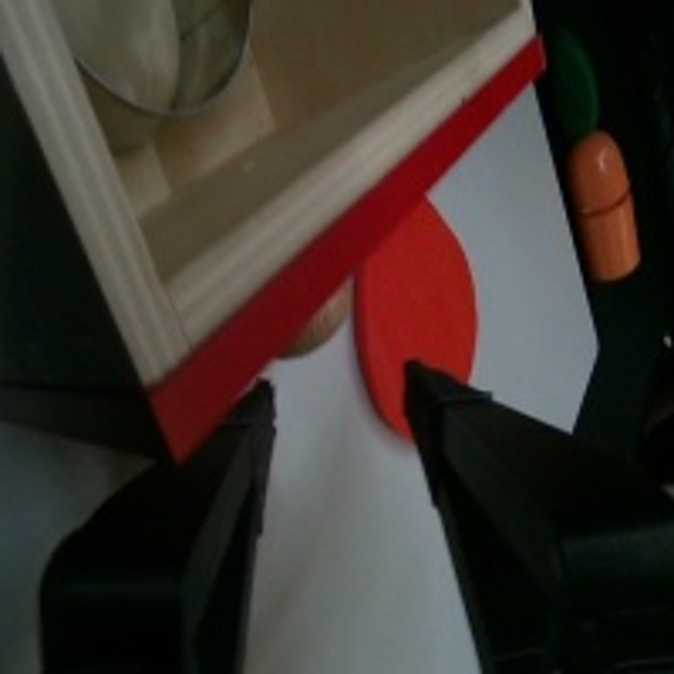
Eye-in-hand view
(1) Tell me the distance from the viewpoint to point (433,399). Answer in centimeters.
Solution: From the lens, point (433,399) is about 12.7 centimeters away.
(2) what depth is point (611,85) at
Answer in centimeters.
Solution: The estimated depth of point (611,85) from the camera is 46.0 centimeters.
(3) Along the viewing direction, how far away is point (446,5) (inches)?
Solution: The distance between the lens and point (446,5) is 4.4 inches.
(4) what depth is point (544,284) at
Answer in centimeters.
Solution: Relative to the camera, point (544,284) sits at a depth of 31.7 centimeters.
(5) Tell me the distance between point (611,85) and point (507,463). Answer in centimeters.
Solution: Taking depth into account, point (611,85) and point (507,463) are 46.4 centimeters apart.
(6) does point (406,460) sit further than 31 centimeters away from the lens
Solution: No.
